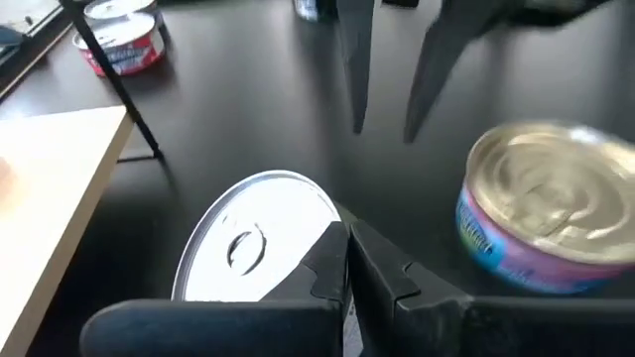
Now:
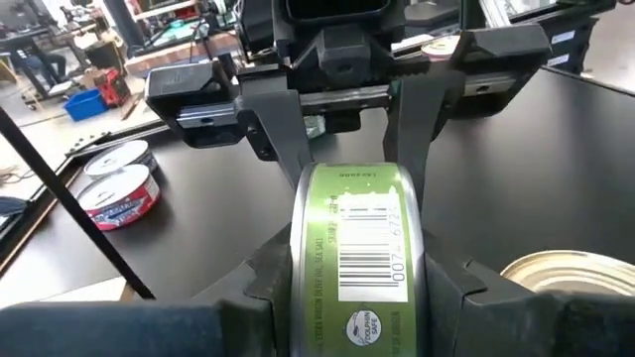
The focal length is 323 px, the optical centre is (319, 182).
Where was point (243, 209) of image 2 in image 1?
[250, 78]
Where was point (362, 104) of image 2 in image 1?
out of view
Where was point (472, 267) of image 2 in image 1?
on the gripper
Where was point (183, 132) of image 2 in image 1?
out of view
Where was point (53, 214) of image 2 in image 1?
[50, 56]
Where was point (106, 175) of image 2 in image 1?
[108, 20]
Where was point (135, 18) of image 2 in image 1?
out of view
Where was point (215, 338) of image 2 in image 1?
on the gripper
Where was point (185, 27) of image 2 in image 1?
out of view
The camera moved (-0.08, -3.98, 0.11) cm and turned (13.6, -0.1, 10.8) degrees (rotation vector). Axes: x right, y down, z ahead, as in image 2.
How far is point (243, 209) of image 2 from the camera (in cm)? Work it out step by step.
Same point in image 1: (250, 78)
Lens distortion: small
Corrected for the turn = (250, 78) rotated by (-13.6, 0.1, -10.8) degrees = (243, 171)
Parallax in y = 171 - 209 = -38 px
Pixels from centre = 171 - 182 = -11 px
Depth = (focal length × move down - pixels from centre × move ahead) / parallax = (323 × (-3.98) - (-11) × 0.11) / (-38) = (-1285.54 - (-1.21)) / (-38) = -1284.33 / (-38) = 33.8 cm
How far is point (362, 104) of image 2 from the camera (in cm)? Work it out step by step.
Same point in image 1: out of view, so can't triangulate
Depth ≈ 16.1 cm
